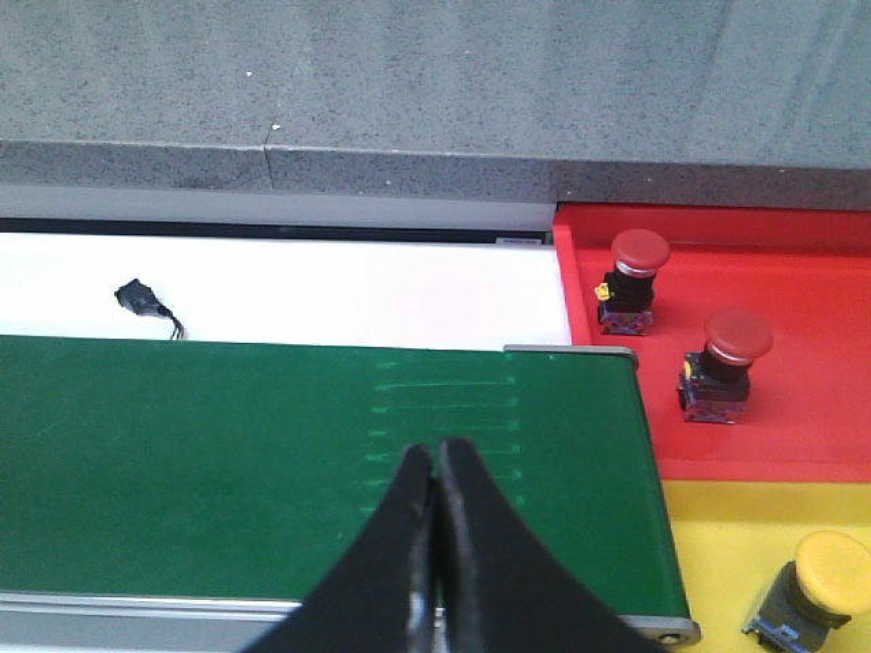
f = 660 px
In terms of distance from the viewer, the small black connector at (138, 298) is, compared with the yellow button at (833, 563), farther.
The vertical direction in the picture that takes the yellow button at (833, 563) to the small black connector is up.
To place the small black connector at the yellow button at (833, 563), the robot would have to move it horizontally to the right in the image.
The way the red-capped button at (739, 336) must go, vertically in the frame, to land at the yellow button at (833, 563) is down.
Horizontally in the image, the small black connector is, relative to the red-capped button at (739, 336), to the left.
